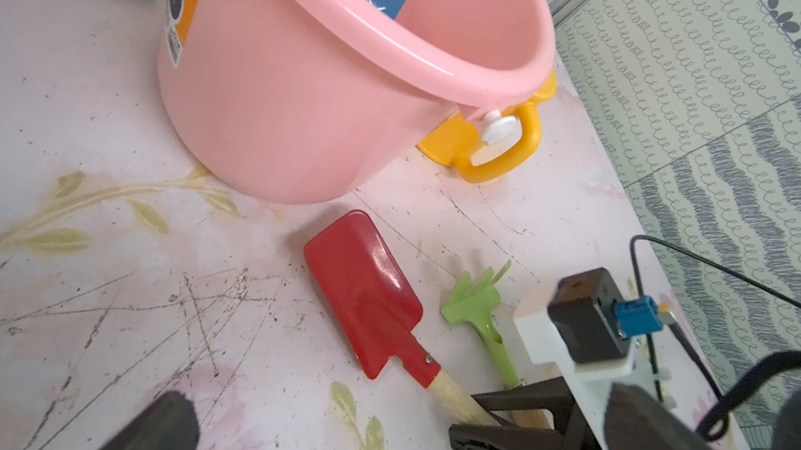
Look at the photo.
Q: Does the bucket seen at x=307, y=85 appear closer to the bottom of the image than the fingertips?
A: No.
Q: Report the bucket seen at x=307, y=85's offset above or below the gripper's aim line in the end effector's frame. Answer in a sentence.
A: From the hand camera's perspective, the bucket seen at x=307, y=85 is offset from the gripper centerline by 3.0 centimetres up.
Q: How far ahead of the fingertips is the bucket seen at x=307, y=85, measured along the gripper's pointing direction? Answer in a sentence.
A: Only counting the approach direction, the bucket seen at x=307, y=85 is forward of the fingertip plane by 12.7 centimetres.
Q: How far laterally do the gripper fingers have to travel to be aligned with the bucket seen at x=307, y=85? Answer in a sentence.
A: In the left-right direction, the bucket seen at x=307, y=85 is displaced from the claw by 4.2 centimetres to the left.
